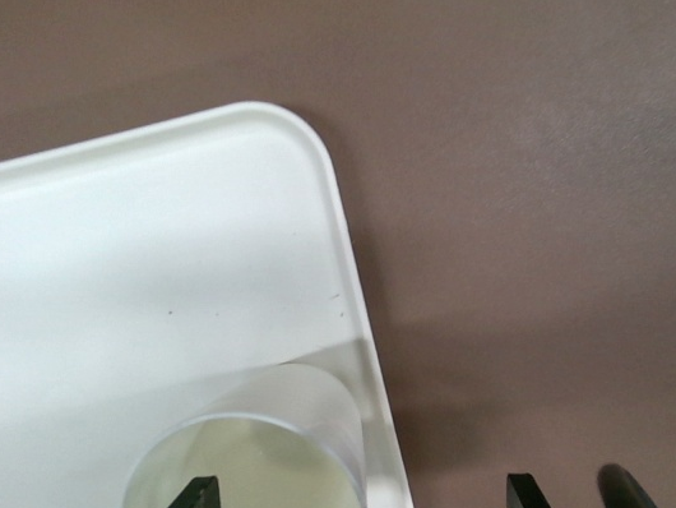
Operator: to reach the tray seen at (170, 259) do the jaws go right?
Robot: No
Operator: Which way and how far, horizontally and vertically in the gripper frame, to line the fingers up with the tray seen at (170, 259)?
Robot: Shift 3.4 inches left and 2.8 inches up.
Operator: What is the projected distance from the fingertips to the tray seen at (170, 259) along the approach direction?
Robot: 2.4 inches ahead.
